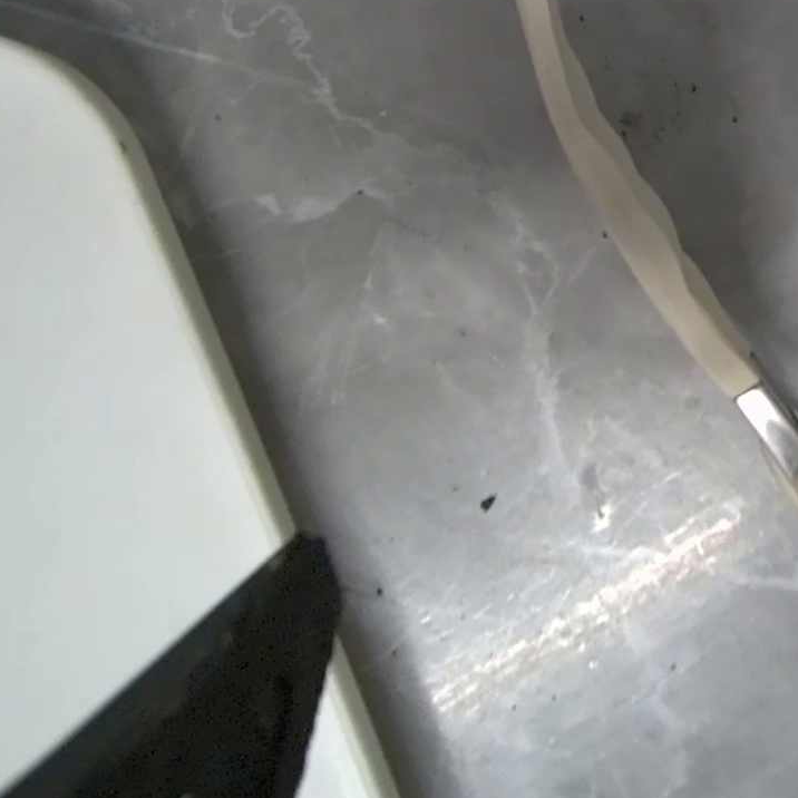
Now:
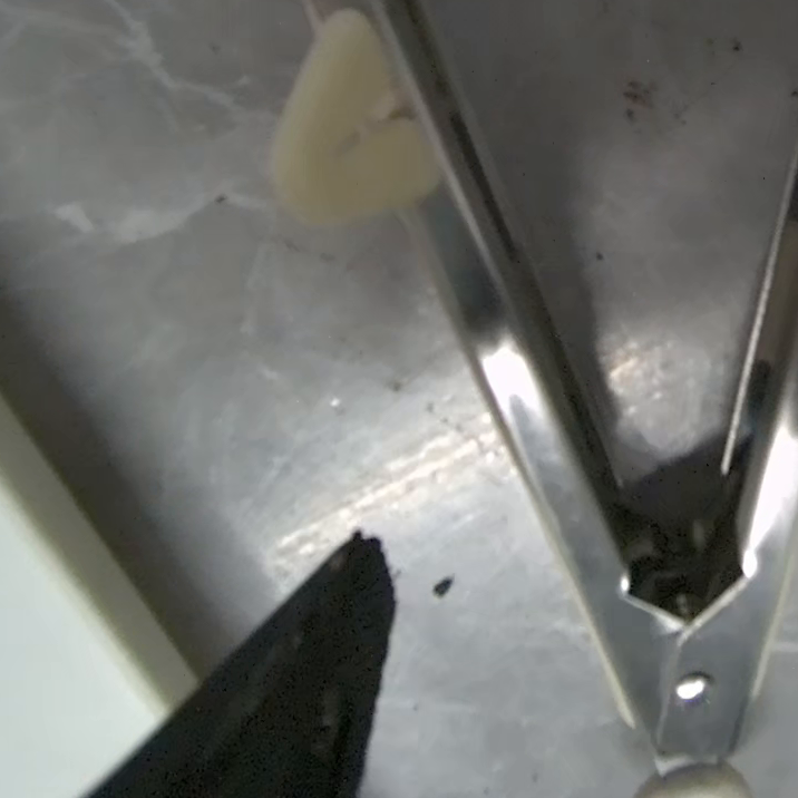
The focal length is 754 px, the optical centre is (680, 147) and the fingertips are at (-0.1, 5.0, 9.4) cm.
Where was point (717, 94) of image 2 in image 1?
[682, 119]
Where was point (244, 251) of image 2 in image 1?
[371, 228]
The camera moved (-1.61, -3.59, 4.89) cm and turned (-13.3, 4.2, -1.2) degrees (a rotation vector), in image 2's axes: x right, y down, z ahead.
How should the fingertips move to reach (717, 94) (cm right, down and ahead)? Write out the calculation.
Match in image 1: (682, 119)
Lens distortion: small
Without the rotation = (682, 119) rotated by (13.3, -4.2, 1.2) degrees = (628, -62)
Parallax in y = -62 - 94 = -156 px
Pixels from centre = -62 - 147 = -209 px
Depth = (focal length × move down - pixels from centre × move ahead) / parallax = (754 × (-3.59) - (-209) × 4.89) / (-156) = (-2706.86 - (-1022.01)) / (-156) = -1684.85 / (-156) = 10.8 cm
Right of the camera = (x - centre x) × depth / focal length = (717 - 680) × 10.8 / 754 = 0.5 cm
Down from the camera = (y - centre y) × depth / focal length = (94 - 147) × 10.8 / 754 = -0.8 cm
Offset = (right, down, depth) - fingertips = (0.5, -0.8, 10.8) - (-0.1, 5.0, 9.4) = (0.6, -5.8, 1.4) cm
Between the fingers? no
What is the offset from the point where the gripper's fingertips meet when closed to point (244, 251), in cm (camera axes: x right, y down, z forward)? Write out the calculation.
Match in image 1: (371, 228)
Lens distortion: small
Without the rotation = (371, 228) rotated by (13.3, -4.2, 1.2) degrees = (303, 45)
Parallax in y = 45 - 251 = -206 px
Pixels from centre = 45 - 147 = -102 px
Depth = (focal length × move down - pixels from centre × move ahead) / parallax = (754 × (-3.59) - (-102) × 4.89) / (-206) = (-2706.86 - (-498.78)) / (-206) = -2208.08 / (-206) = 10.7 cm
Right of the camera = (x - centre x) × depth / focal length = (244 - 680) × 10.7 / 754 = -6.2 cm
Down from the camera = (y - centre y) × depth / focal length = (251 - 147) × 10.7 / 754 = 1.5 cm
Offset = (right, down, depth) - fingertips = (-6.2, 1.5, 10.7) - (-0.1, 5.0, 9.4) = (-6.1, -3.5, 1.3) cm
Between the fingers? no
